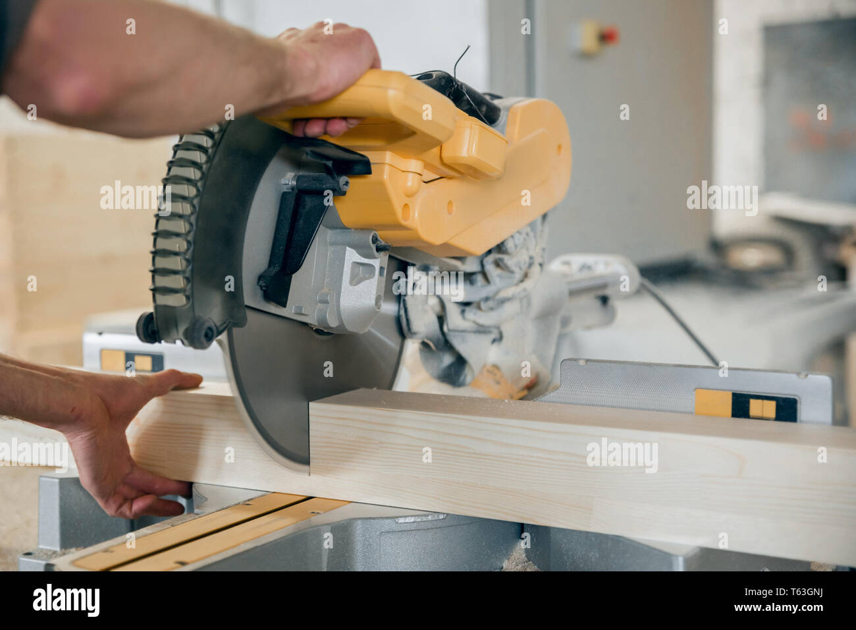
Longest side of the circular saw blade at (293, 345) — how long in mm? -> 269 millimetres.
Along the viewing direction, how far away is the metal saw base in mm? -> 922 millimetres.
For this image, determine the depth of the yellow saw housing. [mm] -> 900 millimetres.
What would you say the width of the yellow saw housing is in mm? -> 115 millimetres.
